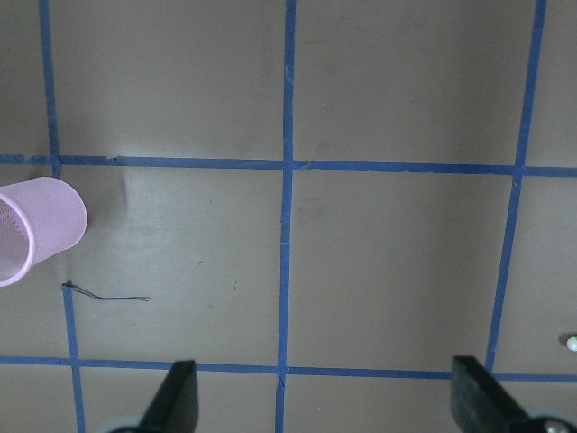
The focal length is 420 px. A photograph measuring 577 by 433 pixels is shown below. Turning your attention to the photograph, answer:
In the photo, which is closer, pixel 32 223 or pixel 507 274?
pixel 32 223

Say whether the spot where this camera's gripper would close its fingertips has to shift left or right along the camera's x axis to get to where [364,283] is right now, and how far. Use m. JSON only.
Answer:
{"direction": "right", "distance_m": 0.071}

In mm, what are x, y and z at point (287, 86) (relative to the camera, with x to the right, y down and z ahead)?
(-3, -131, 420)

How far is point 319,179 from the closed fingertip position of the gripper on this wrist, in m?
0.30

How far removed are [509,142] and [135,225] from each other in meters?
0.40

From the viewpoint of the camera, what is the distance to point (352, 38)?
1.340 ft

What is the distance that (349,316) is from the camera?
0.47 metres

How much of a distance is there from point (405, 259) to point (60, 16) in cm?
43.1

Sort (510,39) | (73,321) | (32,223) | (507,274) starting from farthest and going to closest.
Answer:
1. (73,321)
2. (507,274)
3. (510,39)
4. (32,223)

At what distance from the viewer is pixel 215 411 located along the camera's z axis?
1.667ft

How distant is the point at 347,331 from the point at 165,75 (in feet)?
1.11

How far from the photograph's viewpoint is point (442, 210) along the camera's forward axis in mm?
444

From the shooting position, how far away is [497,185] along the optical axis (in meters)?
0.44

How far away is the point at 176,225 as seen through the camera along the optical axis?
457 millimetres

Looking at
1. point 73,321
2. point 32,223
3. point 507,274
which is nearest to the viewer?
point 32,223

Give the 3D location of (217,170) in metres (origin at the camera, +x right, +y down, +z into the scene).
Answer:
(-0.077, -0.048, 0.442)

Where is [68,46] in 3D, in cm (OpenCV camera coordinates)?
(-22.2, -17.0, 41.8)

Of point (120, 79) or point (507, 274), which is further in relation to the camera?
point (507, 274)

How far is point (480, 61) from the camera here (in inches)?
16.11

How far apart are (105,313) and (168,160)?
196mm

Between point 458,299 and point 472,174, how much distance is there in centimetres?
14.0

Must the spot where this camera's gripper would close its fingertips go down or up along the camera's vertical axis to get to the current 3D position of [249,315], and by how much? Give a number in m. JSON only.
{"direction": "down", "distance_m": 0.055}

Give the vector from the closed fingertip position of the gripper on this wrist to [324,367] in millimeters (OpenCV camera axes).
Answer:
(28, 119, 330)

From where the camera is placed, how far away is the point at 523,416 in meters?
0.11

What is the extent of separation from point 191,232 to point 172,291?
0.07m

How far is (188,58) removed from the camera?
16.42 inches
